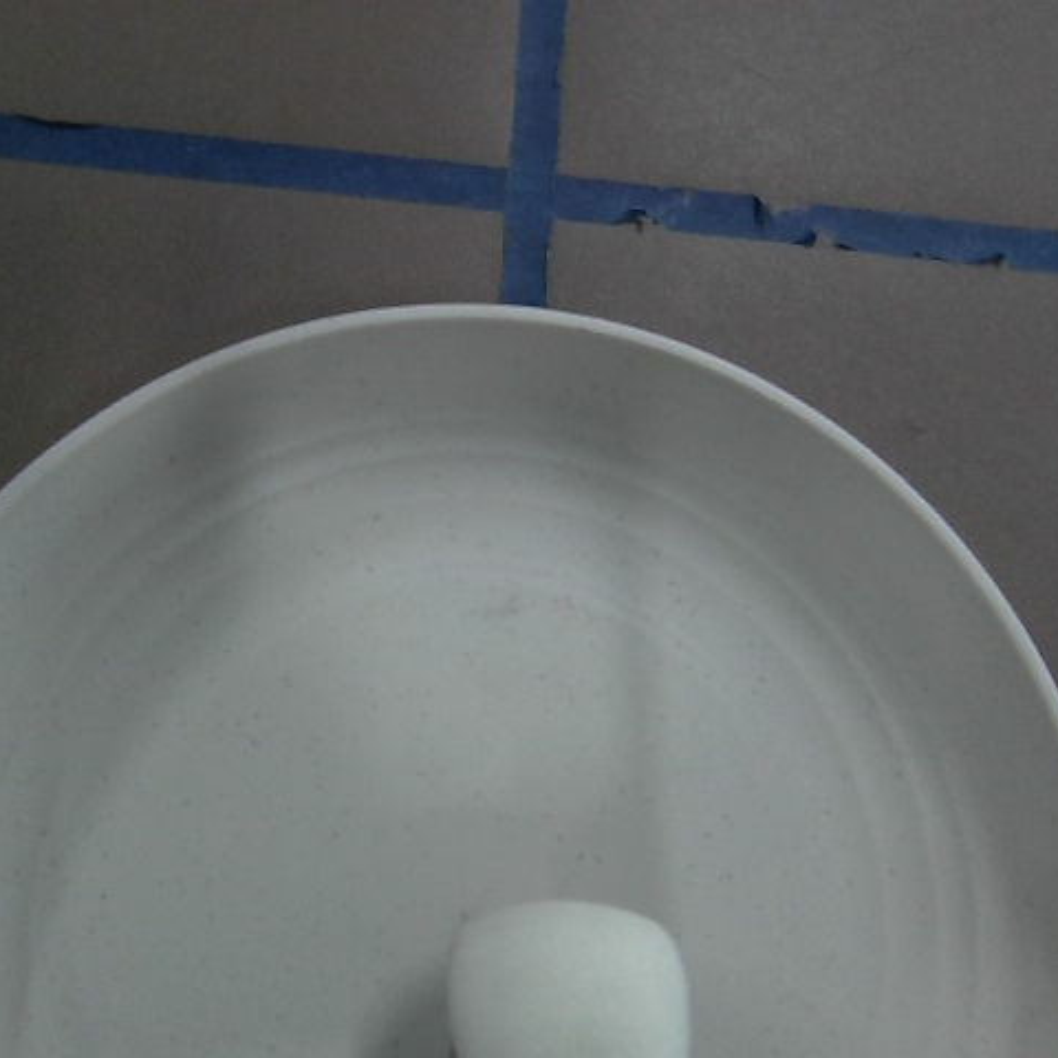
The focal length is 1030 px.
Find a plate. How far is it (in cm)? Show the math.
Pixel: (406, 622)
Edge pixels: (455, 307), (455, 929)
Apparent size = 929 − 307 = 622 px
Real size ≈ 10.5 cm
Distance = focal length × real size ÷ apparent size = 1030 × 10.5 ÷ 622 = 17.4 cm
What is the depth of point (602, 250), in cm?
20.8
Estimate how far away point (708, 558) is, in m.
0.187
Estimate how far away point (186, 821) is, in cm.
17.4
